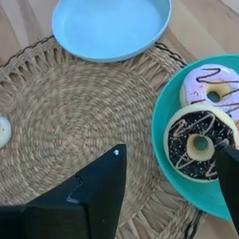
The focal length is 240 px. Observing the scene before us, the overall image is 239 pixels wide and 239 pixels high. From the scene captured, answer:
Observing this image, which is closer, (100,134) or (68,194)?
(68,194)

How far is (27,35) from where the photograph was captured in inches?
16.44

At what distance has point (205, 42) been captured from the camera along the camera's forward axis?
0.333m

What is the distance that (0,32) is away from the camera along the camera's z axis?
43.4 centimetres

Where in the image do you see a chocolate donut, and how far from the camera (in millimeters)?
(198, 143), 246 millimeters

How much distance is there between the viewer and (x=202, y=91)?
26.6cm

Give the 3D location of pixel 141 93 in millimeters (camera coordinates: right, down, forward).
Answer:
(31, -36, 327)

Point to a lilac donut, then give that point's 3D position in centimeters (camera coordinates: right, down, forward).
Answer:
[216, 88], at (11.8, -3.7, 27.1)

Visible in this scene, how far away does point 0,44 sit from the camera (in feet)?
1.392

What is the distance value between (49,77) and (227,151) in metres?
0.325

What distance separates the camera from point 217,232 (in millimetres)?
246

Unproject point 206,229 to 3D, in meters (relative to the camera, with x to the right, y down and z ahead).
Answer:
(0.096, 0.122, 0.249)

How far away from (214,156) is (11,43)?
14.63 inches

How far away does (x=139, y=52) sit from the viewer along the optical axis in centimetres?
33.2

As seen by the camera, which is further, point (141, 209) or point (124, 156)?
point (141, 209)

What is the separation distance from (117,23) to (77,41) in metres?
0.070

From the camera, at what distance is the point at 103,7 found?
397 millimetres

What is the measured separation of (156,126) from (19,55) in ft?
0.855

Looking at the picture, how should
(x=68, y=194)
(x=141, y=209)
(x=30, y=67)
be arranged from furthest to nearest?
(x=30, y=67) → (x=141, y=209) → (x=68, y=194)
